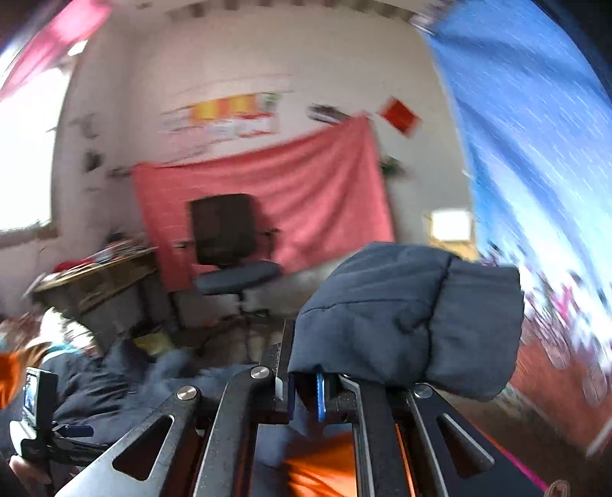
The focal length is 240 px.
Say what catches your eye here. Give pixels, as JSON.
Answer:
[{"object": "blue mural", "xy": [535, 153]}]

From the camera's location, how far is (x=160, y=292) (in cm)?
170.6

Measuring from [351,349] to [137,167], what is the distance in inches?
78.74

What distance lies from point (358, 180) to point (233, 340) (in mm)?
1521

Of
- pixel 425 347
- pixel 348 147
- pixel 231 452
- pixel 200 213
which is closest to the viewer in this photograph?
pixel 231 452

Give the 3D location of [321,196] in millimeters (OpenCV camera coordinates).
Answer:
(143, -506, 1704)

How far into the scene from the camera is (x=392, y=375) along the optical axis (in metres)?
0.074

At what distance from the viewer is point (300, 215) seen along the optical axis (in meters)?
1.714

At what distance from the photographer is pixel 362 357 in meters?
0.081

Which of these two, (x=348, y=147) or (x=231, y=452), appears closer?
(x=231, y=452)

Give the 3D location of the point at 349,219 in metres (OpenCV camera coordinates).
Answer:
(0.367, -0.348, 1.786)

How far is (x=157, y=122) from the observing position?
1.405 meters

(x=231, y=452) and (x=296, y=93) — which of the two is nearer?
(x=231, y=452)

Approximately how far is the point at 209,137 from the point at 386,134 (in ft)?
4.715

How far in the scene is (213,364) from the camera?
1.278 m

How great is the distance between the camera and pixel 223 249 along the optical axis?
1511 millimetres

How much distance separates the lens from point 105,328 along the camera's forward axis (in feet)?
3.683

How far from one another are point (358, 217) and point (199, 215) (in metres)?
1.188
